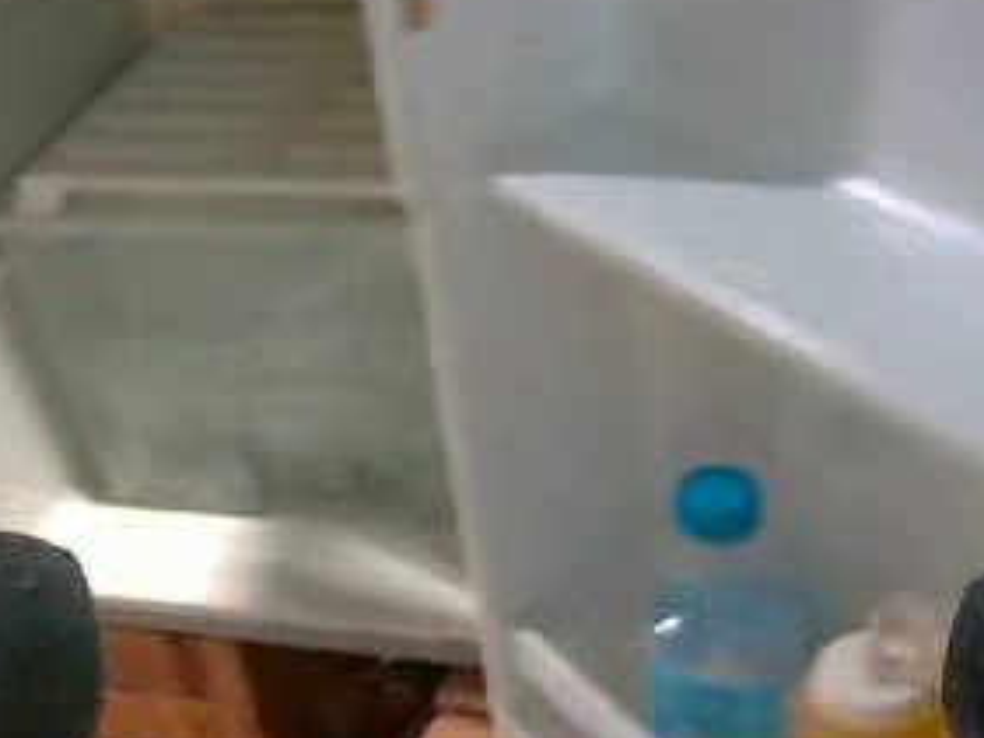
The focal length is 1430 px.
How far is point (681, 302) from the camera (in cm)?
42.9
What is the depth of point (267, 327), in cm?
85.6
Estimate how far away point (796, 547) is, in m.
0.52
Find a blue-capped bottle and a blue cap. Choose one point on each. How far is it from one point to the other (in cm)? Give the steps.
Blue-capped bottle: at (730, 620), depth ~ 53.0 cm
Blue cap: at (716, 501), depth ~ 50.7 cm
Gap across the image ~ 4.5 cm
Depth gap = 53.0 - 50.7 = 2.3 cm
Distance = sqrt(gap across the image**2 + depth gap**2) = sqrt(4.5**2 + 2.3**2) = 5.1 cm
